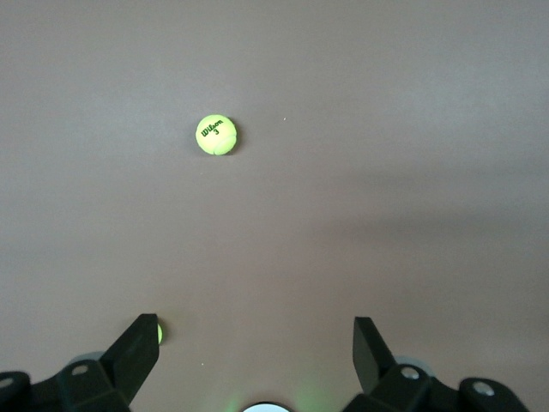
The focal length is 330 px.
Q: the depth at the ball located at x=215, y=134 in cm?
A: 54.9 centimetres
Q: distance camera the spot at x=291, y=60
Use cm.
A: 58.4 centimetres
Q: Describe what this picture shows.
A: A yellow-green tennis ball lies on a plain grey surface, with another partly hidden behind the left of two black gripper fingers and a white rounded object at the bottom edge.
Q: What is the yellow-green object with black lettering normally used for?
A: It is normally used for playing tennis.
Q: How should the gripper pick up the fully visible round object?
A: Center the open fingers around it and close them gently on opposite sides so it doesn't roll away.
